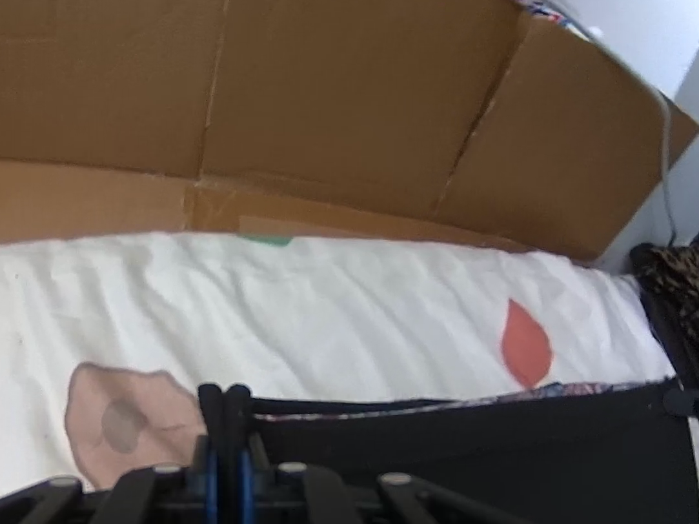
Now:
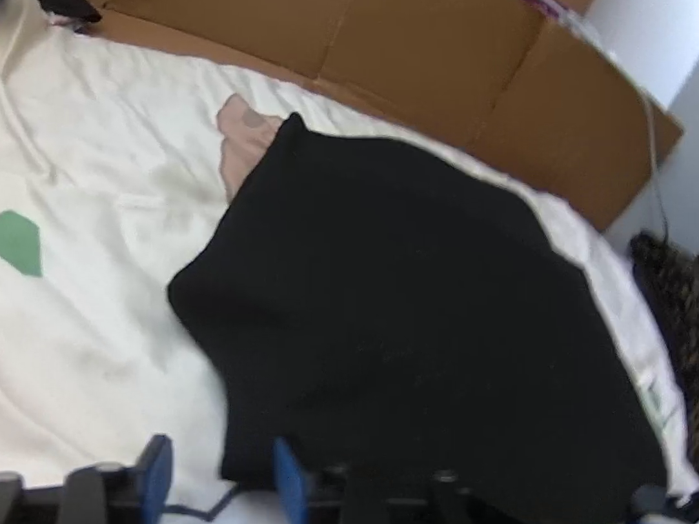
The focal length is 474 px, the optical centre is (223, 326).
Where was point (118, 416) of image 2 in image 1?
out of view
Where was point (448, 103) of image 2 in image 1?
[398, 164]
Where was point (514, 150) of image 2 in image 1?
[492, 200]
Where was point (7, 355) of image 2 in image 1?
out of view
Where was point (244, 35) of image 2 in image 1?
[78, 143]
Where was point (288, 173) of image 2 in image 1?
out of view
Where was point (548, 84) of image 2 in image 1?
[536, 107]
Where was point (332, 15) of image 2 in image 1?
[199, 80]
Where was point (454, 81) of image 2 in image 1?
[403, 132]
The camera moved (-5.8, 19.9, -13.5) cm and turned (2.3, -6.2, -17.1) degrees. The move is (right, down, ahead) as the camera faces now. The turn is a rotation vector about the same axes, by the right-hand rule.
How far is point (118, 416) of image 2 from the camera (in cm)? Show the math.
Match in image 1: out of view, so can't triangulate
Depth ≈ 18.7 cm
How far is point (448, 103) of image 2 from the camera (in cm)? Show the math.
Match in image 1: (398, 164)
Lens distortion: too large to triangulate
Depth ≈ 47.1 cm
